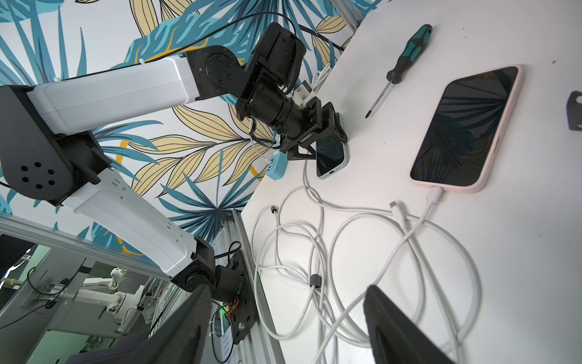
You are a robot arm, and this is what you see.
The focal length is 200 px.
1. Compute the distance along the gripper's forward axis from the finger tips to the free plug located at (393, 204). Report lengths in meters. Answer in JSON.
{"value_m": 0.163}
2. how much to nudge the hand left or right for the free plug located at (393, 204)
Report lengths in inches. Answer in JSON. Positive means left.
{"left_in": -5.4}
